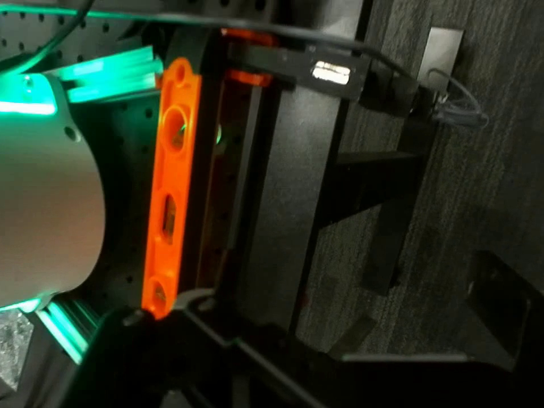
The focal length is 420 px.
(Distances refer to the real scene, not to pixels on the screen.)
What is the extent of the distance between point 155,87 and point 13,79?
0.12m

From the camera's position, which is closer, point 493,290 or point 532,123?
point 493,290

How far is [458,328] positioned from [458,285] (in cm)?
11.0

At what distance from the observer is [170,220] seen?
0.28 m

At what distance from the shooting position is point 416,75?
0.98 m

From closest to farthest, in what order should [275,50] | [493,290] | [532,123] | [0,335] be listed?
[493,290], [275,50], [0,335], [532,123]

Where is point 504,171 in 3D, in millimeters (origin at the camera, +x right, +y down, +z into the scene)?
(518, -71, 920)

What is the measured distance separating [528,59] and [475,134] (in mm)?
180

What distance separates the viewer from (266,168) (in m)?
0.27

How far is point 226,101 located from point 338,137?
7.1 cm

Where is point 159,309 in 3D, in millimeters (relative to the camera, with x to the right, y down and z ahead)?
(-76, 71, 282)

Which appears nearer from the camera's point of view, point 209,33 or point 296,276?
point 209,33

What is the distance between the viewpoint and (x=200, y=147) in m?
0.25

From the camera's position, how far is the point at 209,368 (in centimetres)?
11.6

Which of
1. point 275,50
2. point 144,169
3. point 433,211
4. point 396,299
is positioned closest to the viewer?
point 275,50

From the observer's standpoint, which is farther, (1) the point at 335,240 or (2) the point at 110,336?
(1) the point at 335,240

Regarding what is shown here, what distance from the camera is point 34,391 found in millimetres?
440

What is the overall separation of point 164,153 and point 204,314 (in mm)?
169

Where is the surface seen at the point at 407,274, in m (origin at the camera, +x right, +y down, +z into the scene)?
(0.346, 0.180, 1.054)

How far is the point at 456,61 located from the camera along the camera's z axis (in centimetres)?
92.2

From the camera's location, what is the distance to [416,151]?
0.94 m

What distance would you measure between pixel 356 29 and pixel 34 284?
0.26 metres

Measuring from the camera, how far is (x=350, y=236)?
111.8 centimetres
